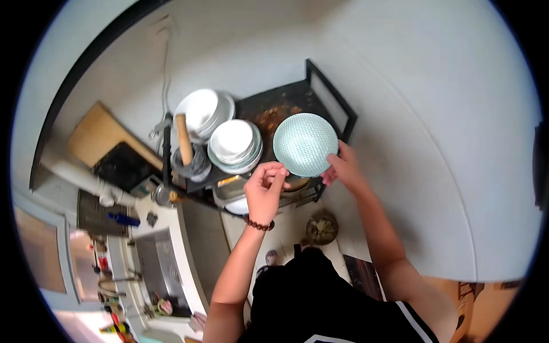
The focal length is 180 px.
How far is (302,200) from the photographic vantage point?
144.0 cm

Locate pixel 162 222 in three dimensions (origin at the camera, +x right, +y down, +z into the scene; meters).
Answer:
(-0.693, 0.328, 0.841)

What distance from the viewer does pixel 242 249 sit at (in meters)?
0.333

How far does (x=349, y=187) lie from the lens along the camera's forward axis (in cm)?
36.6

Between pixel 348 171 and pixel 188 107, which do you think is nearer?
pixel 348 171

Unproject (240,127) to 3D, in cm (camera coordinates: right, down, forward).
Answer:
(-10.2, -10.5, 45.1)

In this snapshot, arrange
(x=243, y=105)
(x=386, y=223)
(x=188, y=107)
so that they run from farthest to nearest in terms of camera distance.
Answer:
(x=243, y=105) → (x=188, y=107) → (x=386, y=223)

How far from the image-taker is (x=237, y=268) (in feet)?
1.068

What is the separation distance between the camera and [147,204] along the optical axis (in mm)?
875

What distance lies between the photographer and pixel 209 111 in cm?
59.0

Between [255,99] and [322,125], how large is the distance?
1.160 feet

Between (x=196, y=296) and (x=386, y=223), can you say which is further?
(x=196, y=296)

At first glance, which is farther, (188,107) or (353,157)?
(188,107)

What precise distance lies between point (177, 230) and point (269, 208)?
29.94 inches

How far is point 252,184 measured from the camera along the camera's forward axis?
0.344 meters

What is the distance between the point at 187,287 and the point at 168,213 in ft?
1.422

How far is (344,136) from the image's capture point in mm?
530

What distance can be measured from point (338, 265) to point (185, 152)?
1.509 meters

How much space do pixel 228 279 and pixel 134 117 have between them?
734 mm

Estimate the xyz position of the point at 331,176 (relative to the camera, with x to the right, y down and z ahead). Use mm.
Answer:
(127, 21, 414)

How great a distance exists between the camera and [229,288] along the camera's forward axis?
0.313 meters

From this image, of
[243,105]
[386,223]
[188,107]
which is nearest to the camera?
[386,223]

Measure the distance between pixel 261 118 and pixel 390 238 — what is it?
1.778 feet
